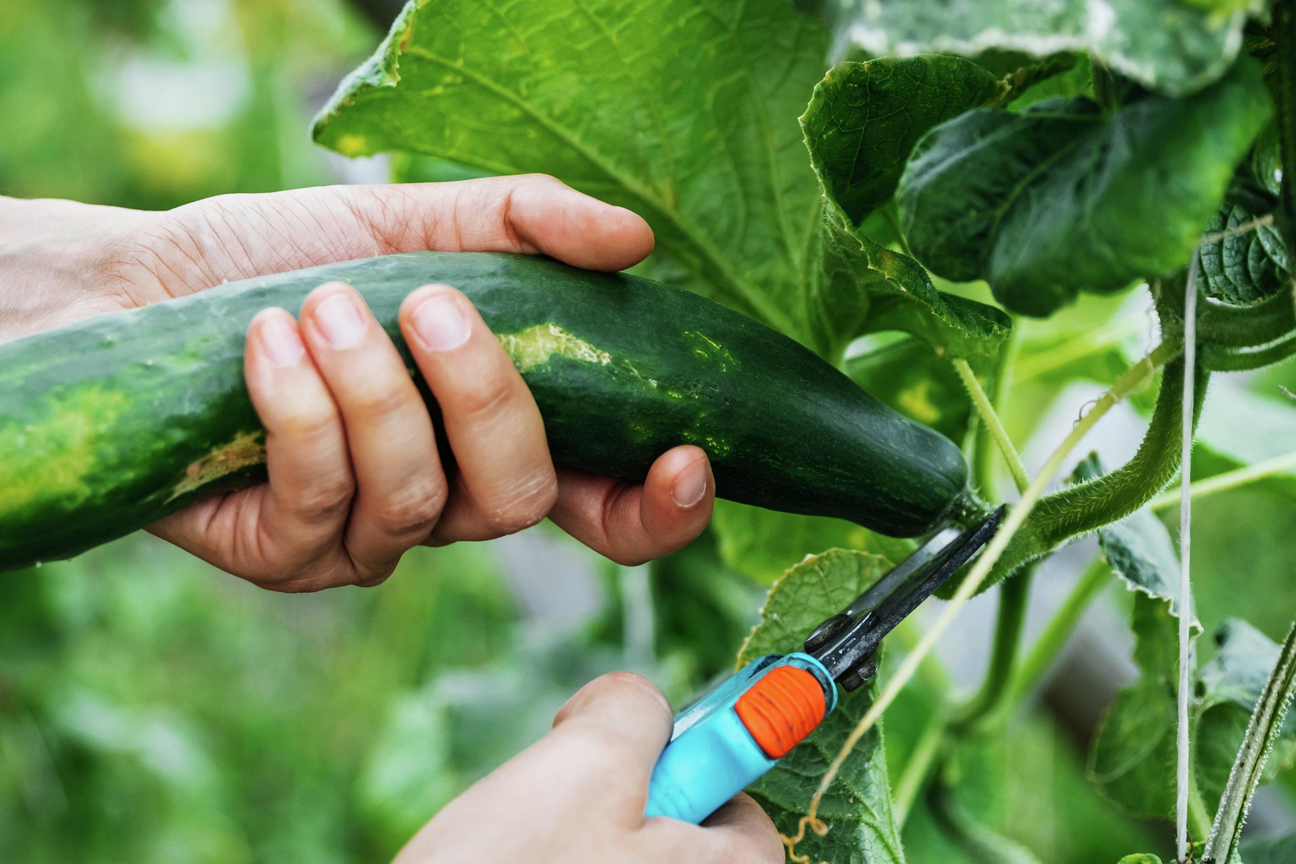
Relative to the camera, the pruning shears at pixel x=796, y=686 sits at a depth of 18.7 inches.
The distance between the lens and the cucumber at pixel x=206, y=437 is 18.6 inches.
The distance between the lens and the cucumber leaf at pixel x=624, y=90 is 21.7 inches.
From where the picture was taken, the surface at x=1023, y=183 is about 17.0 inches away.
